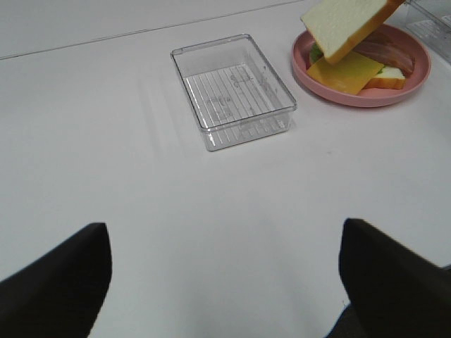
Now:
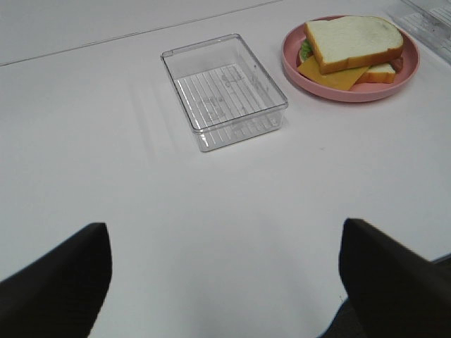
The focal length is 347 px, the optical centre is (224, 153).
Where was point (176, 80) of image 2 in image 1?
[185, 78]
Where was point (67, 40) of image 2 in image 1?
[77, 34]
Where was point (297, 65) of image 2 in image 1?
[307, 68]
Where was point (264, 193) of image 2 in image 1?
[269, 195]
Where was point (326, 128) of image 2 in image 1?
[334, 132]
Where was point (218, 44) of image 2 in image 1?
[228, 44]
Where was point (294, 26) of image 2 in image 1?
[304, 28]
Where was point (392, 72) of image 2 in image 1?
[402, 78]
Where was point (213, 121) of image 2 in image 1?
[220, 121]
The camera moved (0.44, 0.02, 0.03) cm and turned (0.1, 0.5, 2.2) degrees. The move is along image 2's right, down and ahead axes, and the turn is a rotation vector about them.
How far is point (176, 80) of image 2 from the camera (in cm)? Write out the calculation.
In image 1: (185, 78)
Lens distortion: small
Corrected for the turn = (185, 78) rotated by (-0.1, -0.5, -2.2) degrees = (179, 80)
Parallax in x = 179 - 176 = 3 px, too small to triangulate
Depth by eye ~ 58.1 cm
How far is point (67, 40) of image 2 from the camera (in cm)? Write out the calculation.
In image 1: (77, 34)
Lens distortion: small
Corrected for the turn = (77, 34) rotated by (-0.1, -0.5, -2.2) degrees = (69, 40)
Parallax in x = 69 - 67 = 2 px, too small to triangulate
Depth by eye ~ 68.0 cm
